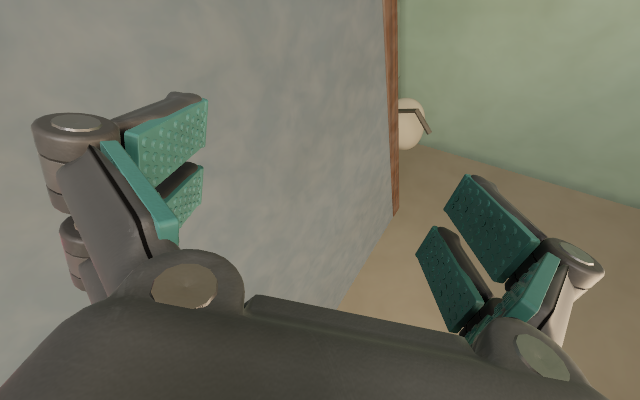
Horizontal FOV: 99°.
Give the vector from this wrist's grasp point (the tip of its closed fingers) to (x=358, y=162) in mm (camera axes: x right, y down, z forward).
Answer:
(82, -78, 486)

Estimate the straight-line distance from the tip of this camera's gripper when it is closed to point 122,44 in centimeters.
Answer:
20.1

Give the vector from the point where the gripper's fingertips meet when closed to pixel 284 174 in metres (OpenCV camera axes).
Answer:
(-0.057, -0.033, 0.291)

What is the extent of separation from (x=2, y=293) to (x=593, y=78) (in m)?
2.41

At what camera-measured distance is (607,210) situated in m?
2.00

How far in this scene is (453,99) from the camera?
2.22 m

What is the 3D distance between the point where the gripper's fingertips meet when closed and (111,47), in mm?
201

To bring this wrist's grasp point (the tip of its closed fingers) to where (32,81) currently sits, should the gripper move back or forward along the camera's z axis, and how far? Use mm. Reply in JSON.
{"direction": "forward", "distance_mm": 48}

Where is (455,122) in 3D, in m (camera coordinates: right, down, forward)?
(1.165, -0.666, 2.378)

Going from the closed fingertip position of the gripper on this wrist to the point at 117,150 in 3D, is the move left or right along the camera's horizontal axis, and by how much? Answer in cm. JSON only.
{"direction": "left", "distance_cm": 4.9}

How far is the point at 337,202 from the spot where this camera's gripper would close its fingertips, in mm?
481

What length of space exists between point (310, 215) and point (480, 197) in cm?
43.2

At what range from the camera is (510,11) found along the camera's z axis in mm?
1573

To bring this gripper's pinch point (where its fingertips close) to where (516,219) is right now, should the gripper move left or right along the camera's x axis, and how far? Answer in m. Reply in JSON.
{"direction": "right", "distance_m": 0.064}

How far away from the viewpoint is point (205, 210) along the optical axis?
32.7 cm

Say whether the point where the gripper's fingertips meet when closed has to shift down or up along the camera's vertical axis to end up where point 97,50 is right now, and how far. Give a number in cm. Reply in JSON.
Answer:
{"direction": "up", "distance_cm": 10.0}

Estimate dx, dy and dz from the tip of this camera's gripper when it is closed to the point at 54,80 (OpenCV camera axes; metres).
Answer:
(-0.180, -0.074, 0.055)

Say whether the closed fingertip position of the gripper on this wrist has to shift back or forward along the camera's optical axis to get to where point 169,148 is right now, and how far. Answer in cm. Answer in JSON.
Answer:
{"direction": "back", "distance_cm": 4.2}

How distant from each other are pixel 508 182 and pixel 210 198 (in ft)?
8.52

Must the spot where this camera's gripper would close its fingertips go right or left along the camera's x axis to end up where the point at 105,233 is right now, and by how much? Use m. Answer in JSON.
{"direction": "left", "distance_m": 0.041}
